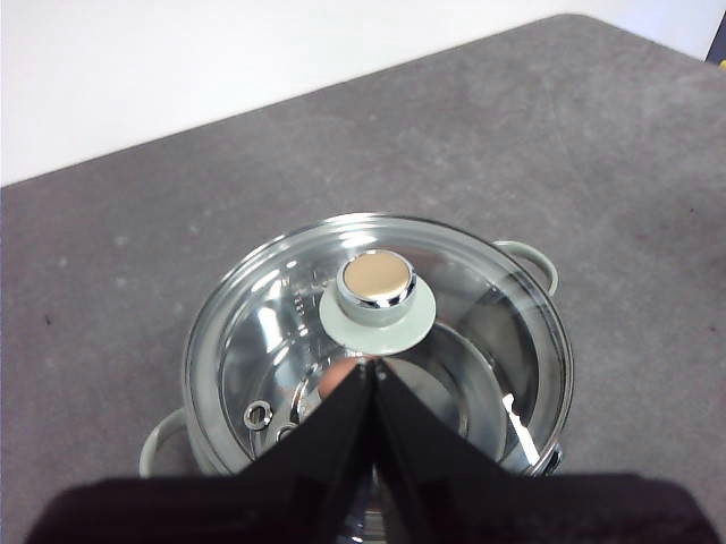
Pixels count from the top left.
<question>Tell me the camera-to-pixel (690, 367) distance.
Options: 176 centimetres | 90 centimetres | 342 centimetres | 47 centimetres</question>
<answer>47 centimetres</answer>
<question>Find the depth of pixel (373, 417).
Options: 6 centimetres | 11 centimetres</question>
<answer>11 centimetres</answer>
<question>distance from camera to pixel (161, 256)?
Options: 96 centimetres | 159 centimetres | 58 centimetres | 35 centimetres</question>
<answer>58 centimetres</answer>
